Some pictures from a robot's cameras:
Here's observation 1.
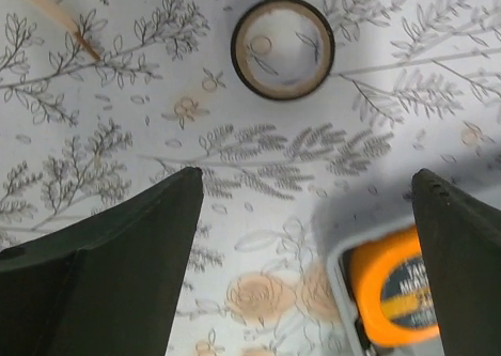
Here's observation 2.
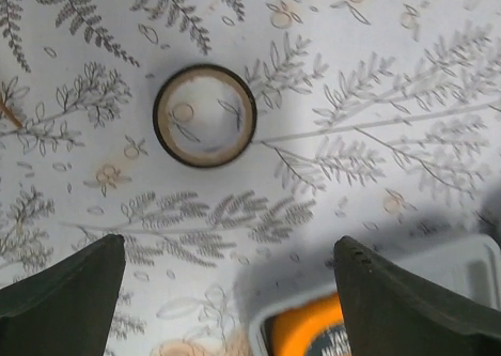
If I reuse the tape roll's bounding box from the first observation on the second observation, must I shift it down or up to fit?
down

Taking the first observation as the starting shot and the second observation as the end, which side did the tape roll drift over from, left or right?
right

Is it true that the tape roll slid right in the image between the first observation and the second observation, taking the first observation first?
no

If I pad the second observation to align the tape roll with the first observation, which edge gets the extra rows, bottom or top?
bottom

